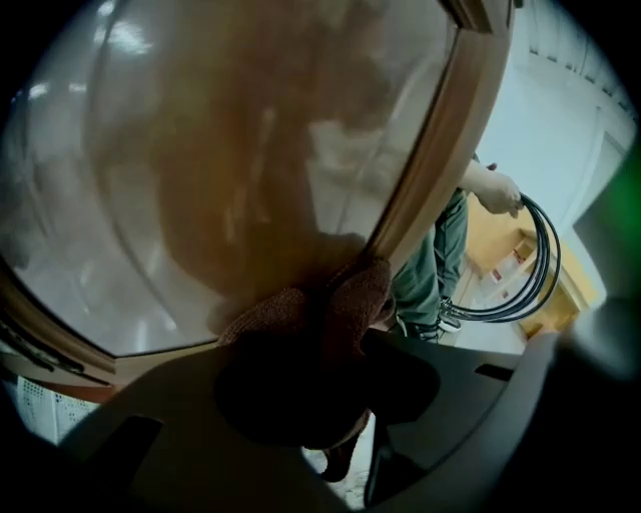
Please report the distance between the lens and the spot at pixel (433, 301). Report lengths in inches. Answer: 13.5 in
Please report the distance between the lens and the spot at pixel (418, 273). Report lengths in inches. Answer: 12.0 in
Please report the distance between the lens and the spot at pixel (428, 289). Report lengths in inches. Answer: 12.6 in
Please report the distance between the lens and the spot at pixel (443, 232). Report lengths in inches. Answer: 18.6 in
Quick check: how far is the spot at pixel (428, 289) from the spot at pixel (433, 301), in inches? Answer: 2.4 in
